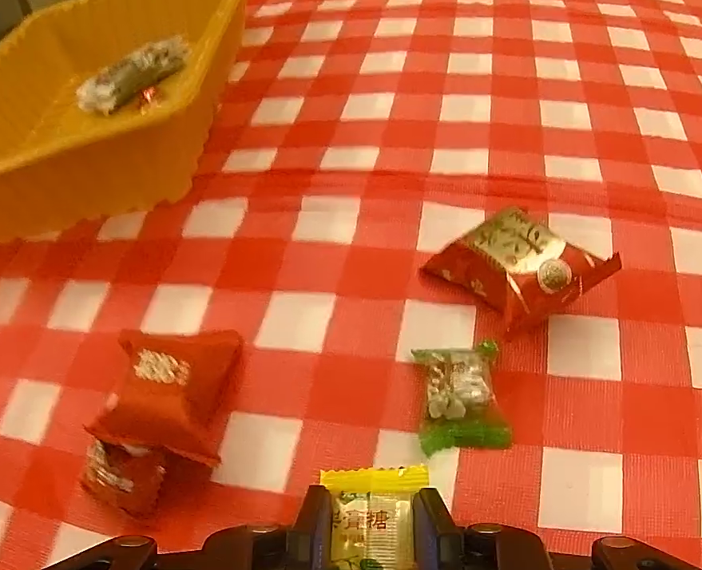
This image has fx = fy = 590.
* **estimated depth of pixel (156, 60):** 40.1 cm
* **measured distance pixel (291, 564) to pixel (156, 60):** 40.0 cm
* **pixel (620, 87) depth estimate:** 32.7 cm
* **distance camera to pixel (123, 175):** 27.8 cm
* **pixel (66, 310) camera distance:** 26.7 cm
